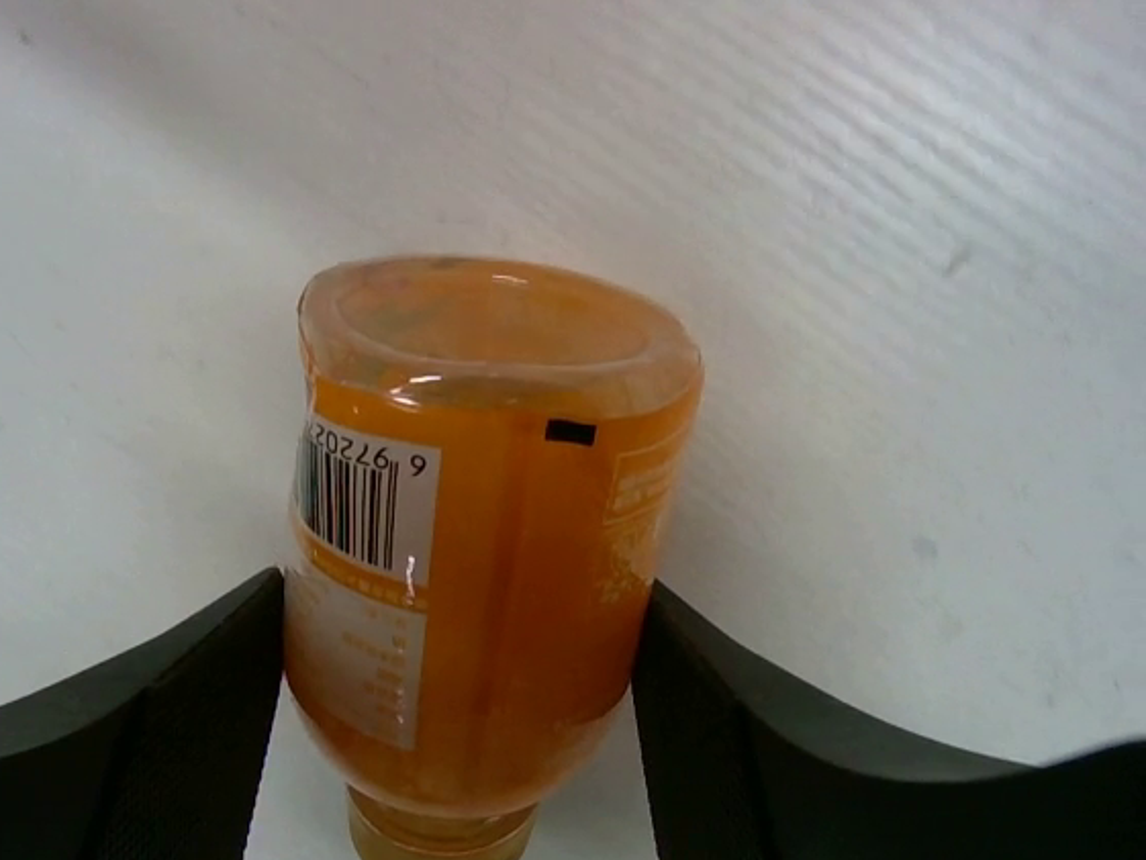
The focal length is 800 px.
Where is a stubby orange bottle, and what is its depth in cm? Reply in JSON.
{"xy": [503, 407], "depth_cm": 10.0}
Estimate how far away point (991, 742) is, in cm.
16.6
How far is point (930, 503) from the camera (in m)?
0.155
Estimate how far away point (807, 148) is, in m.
0.143
